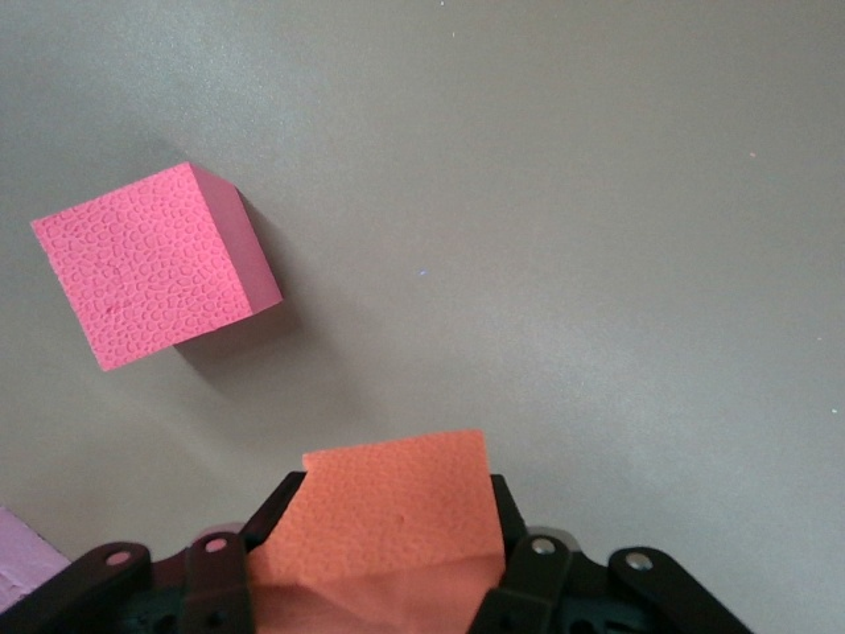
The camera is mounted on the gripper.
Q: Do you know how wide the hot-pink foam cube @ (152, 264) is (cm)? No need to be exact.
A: 8cm
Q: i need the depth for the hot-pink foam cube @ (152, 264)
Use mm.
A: 186mm
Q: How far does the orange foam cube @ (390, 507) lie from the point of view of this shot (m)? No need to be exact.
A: 0.12m
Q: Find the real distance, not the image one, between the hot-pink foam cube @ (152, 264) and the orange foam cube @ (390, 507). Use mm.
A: 130mm
